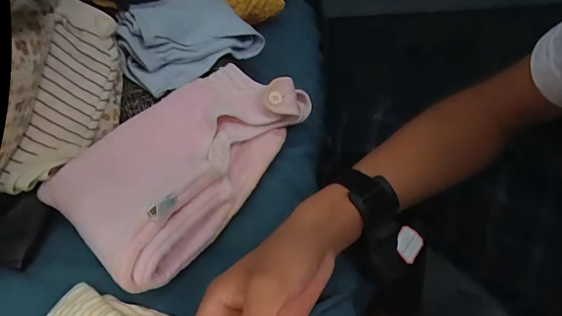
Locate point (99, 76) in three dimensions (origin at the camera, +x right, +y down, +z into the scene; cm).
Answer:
(-18.9, -8.4, 38.5)

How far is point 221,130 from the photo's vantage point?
0.38 m

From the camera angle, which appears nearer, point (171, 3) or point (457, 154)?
point (457, 154)

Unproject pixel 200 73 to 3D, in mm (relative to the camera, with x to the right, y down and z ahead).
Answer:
(-98, -102, 448)

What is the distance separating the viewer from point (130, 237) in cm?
29.8

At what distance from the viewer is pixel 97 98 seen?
38.7cm

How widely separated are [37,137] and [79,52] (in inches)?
3.65

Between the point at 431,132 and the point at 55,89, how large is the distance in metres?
0.36

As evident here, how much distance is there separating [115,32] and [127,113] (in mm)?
90

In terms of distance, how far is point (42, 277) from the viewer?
1.115ft

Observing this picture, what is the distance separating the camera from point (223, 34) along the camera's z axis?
0.47m

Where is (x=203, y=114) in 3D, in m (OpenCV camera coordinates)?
(-0.080, -0.044, 0.382)

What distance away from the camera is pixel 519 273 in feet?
1.25

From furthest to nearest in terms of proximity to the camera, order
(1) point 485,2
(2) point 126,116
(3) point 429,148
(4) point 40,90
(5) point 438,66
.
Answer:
(1) point 485,2 > (5) point 438,66 > (2) point 126,116 > (4) point 40,90 > (3) point 429,148

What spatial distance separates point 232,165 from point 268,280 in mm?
159

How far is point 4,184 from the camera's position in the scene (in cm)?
33.8

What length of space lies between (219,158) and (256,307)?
0.17 m

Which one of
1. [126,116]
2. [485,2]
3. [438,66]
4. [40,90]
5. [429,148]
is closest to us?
[429,148]

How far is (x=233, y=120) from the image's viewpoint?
38.7cm

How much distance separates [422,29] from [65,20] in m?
0.62

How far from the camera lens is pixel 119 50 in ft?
1.38

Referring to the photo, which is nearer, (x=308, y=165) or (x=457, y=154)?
(x=457, y=154)

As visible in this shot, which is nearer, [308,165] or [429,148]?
[429,148]
